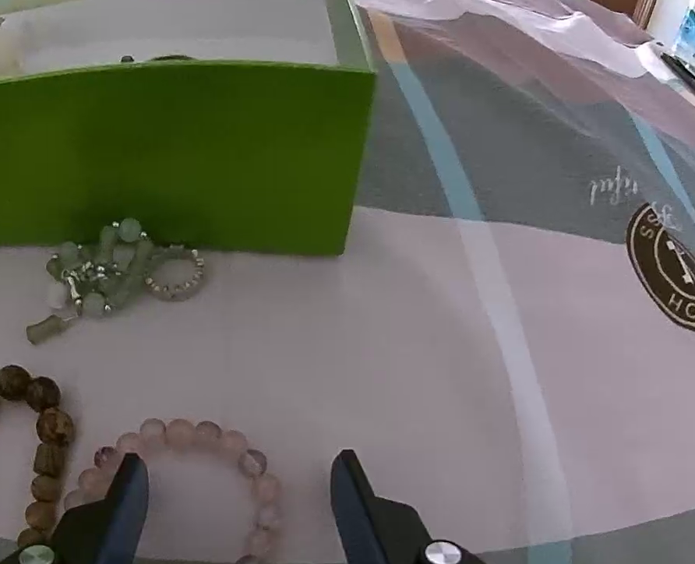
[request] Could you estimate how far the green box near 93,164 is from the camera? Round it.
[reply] 13cm
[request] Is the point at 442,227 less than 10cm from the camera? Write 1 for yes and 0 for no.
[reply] 0
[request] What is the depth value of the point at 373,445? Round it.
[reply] 13cm
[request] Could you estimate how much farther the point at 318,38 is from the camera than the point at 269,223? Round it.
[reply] 13cm
